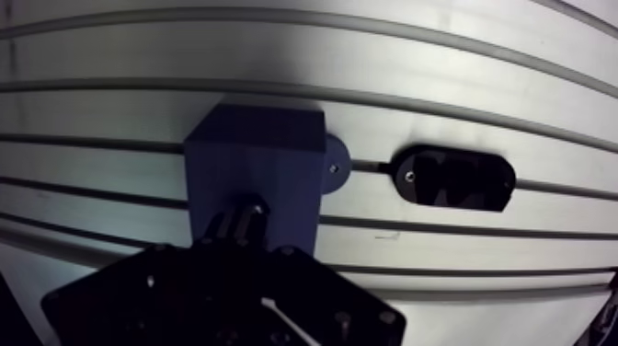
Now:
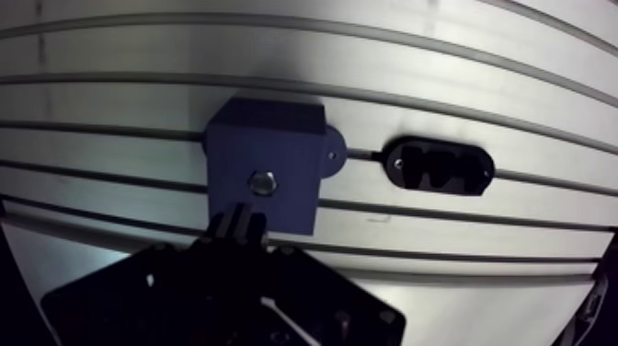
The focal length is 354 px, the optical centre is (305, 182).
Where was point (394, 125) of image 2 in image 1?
[404, 133]
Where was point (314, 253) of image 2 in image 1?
hidden
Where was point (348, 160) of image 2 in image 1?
[352, 173]
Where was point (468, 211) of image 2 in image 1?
[485, 225]
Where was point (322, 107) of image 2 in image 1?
[322, 113]
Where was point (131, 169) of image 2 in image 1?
[112, 184]
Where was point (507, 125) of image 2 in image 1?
[529, 130]
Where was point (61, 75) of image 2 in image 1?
[34, 83]
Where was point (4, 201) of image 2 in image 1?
out of view
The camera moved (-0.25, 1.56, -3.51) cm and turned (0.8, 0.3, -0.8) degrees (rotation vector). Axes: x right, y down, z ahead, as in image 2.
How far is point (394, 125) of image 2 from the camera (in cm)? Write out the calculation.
Match in image 1: (404, 133)
Lens distortion: small
Corrected for the turn = (404, 133) rotated by (-0.8, -0.3, 0.8) degrees = (402, 139)
Shift in y = 139 - 125 = 14 px
Pixels from centre = 139 - 182 = -43 px
Depth = (focal length · move down - pixels from centre · move ahead) / shift = (354 · 1.56 - (-43) · (-3.51)) / 14 = (552.24 - 150.93) / 14 = 401.31 / 14 = 28.7 cm
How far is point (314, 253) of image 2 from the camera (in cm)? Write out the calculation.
Match in image 1: hidden, so can't triangulate
Depth by eye ≈ 34.1 cm
